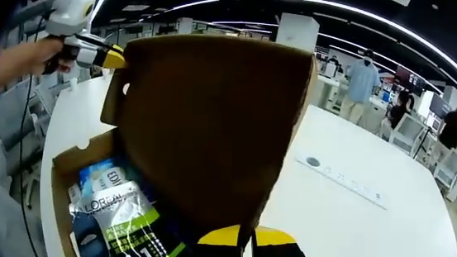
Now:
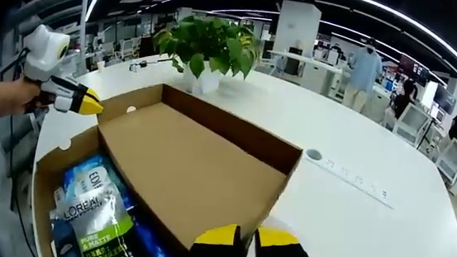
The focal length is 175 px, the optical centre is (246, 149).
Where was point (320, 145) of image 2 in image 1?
[318, 154]
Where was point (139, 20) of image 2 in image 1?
[140, 28]
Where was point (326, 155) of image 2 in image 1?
[324, 163]
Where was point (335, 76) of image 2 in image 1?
[333, 88]
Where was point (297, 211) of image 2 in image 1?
[300, 209]
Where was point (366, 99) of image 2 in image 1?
[363, 111]
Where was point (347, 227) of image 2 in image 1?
[344, 224]
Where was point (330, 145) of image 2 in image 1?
[328, 154]
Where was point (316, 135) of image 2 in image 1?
[315, 145]
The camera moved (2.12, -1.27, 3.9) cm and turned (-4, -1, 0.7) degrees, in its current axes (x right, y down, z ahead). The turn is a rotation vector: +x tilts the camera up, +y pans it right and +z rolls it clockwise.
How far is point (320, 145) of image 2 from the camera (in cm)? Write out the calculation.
Same point in image 1: (318, 154)
Lens distortion: too large to triangulate
Estimated depth: about 43.3 cm
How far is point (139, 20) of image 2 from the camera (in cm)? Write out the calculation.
Same point in image 1: (140, 28)
Lens distortion: too large to triangulate
Estimated depth: about 381.0 cm
